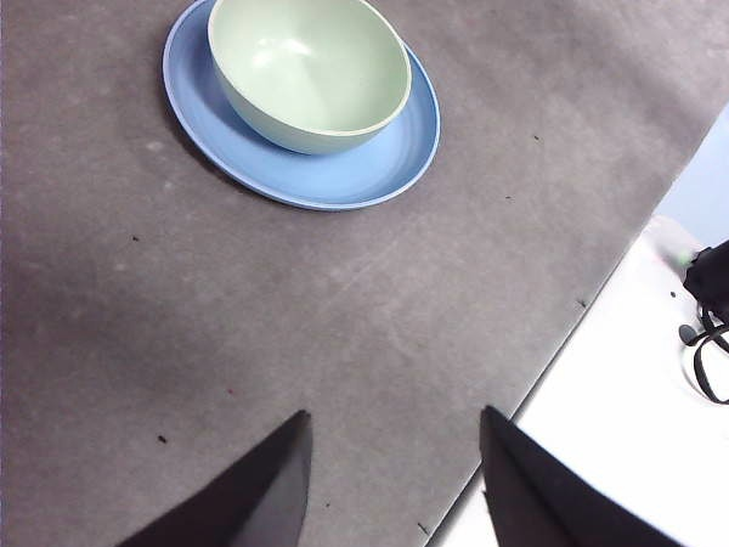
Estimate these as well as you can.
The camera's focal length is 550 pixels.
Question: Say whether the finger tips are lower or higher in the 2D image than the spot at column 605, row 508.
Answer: higher

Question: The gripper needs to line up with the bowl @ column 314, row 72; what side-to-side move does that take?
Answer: 7 centimeters left

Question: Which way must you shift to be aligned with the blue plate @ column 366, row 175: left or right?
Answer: left

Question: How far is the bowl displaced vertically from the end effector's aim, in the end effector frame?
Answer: 8 centimeters up

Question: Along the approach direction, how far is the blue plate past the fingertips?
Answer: about 31 centimeters

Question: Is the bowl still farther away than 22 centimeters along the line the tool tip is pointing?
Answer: yes

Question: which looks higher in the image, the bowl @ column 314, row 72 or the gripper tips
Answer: the bowl @ column 314, row 72

